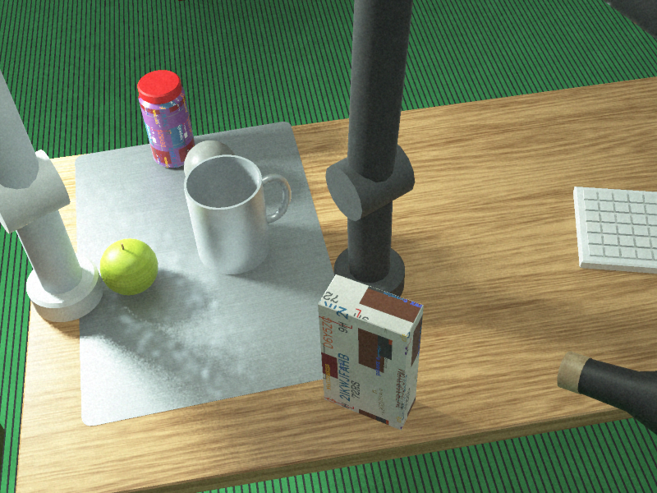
Out of the box near [369, 350] and the jar near [166, 117], the one further from the camera is the jar.
Out of the spot at [293, 489] and the spot at [195, 225], the one further from the camera is the spot at [293, 489].
Out of the spot at [71, 288] and the spot at [80, 75], the one further from the camera is the spot at [80, 75].
Out of the mug near [238, 225] and the spot at [211, 124], the one further from the camera is the spot at [211, 124].
Out of the spot at [361, 32] and the spot at [199, 175], the one further from the camera is the spot at [199, 175].
A string stretched from the mug near [238, 225] to the jar near [166, 117] would measure 8.4 inches.
